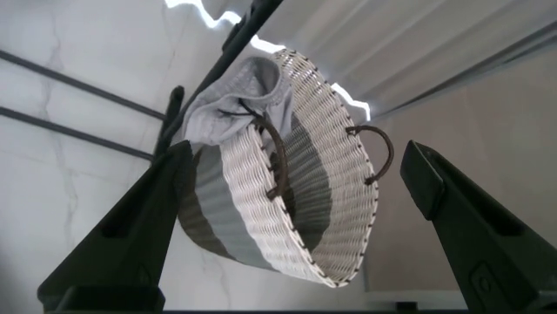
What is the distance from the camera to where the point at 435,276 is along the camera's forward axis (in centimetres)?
99.9

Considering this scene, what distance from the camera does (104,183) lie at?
745 mm

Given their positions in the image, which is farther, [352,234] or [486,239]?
[352,234]

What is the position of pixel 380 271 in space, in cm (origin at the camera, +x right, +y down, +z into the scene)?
(42.8, 47.1, 115.2)

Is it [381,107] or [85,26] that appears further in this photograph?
[381,107]

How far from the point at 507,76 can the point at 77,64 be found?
1.496m

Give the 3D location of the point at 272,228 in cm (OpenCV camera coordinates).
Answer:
(-0.6, 13.1, 51.4)

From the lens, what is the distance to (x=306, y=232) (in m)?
0.783

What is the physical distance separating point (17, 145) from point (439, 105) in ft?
4.834

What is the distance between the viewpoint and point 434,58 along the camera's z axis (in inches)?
53.07

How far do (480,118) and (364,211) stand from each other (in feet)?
2.567

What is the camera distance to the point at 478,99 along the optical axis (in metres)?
1.133

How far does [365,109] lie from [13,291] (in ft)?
5.347

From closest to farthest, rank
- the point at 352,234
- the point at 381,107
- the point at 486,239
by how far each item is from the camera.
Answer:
the point at 486,239
the point at 352,234
the point at 381,107

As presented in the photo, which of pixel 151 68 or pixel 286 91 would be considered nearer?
pixel 286 91

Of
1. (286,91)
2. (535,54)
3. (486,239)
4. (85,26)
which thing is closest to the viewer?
(486,239)

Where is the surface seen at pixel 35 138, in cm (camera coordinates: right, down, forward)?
(-59.3, -4.5, 68.7)

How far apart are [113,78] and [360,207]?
804 millimetres

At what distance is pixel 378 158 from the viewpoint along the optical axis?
1.376 m

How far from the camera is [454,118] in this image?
1177 millimetres

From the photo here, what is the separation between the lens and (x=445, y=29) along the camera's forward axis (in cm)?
120.6

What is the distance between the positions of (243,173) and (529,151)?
1.006 meters

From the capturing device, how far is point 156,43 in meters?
0.985
